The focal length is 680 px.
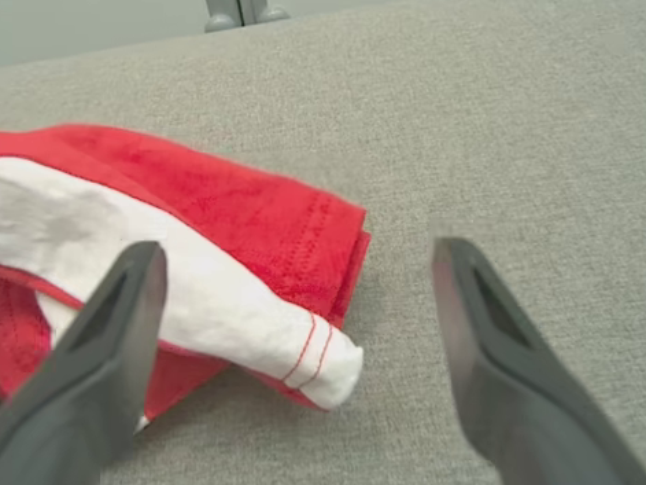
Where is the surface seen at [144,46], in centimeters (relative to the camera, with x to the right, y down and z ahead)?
(-12.7, -14.0, 47.3)

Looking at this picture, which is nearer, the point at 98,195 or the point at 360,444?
the point at 98,195

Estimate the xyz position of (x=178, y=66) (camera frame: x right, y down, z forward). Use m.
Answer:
(-0.092, -0.112, 0.425)

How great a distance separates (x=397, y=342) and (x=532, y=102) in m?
0.162

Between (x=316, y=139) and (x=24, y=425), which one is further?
(x=316, y=139)

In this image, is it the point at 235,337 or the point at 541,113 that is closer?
the point at 235,337

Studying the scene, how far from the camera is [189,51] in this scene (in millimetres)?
446

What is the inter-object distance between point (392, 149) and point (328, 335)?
0.495ft

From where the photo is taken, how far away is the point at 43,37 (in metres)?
0.803

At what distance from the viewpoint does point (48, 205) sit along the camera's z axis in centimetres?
19.4

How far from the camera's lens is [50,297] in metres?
0.202

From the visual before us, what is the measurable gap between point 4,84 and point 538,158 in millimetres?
350

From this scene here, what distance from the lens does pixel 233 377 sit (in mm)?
237

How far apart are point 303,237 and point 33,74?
0.319m

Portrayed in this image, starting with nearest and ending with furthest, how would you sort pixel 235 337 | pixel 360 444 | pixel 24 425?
pixel 24 425, pixel 235 337, pixel 360 444

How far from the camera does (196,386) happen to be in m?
0.236

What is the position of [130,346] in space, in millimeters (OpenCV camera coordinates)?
(-25, 14, 90)

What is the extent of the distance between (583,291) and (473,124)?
0.363 ft

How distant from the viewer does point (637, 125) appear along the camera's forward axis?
0.315 meters

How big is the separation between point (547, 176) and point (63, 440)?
0.258 metres

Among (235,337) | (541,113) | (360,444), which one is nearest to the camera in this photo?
(235,337)

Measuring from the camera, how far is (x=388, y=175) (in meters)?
0.306

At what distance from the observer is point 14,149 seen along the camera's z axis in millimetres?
204
